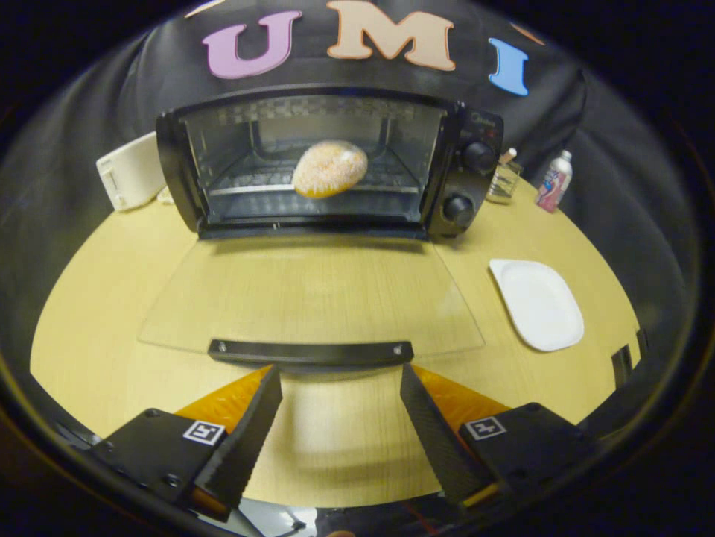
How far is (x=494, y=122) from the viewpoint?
0.556 ft

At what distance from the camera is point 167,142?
148 millimetres

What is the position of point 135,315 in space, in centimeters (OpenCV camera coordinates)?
(-25.0, 5.7, 18.5)

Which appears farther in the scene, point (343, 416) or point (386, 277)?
point (386, 277)

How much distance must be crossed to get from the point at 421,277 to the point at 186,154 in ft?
0.956

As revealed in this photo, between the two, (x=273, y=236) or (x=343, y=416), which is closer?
(x=343, y=416)

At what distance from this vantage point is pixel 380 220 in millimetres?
273

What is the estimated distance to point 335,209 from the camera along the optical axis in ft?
0.909

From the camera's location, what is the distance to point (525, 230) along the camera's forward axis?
14.53 inches

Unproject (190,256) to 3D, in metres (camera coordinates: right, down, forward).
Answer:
(-0.206, -0.019, 0.251)

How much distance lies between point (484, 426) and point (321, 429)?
13.4cm

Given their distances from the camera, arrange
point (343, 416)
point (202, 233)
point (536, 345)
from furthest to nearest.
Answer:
1. point (202, 233)
2. point (536, 345)
3. point (343, 416)

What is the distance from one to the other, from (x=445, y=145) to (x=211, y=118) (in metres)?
0.229

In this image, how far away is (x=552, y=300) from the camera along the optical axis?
242 millimetres

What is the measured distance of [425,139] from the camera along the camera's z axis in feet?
0.722

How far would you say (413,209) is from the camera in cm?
27.8

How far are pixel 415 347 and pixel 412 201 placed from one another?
0.187 metres

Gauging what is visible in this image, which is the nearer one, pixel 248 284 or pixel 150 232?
pixel 248 284

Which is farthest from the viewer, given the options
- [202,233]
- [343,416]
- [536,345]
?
[202,233]

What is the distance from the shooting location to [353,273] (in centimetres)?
25.7

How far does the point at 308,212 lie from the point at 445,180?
0.511 ft

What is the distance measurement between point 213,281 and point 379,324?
0.181 meters

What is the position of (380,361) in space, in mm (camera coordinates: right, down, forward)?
(17, 76, 163)
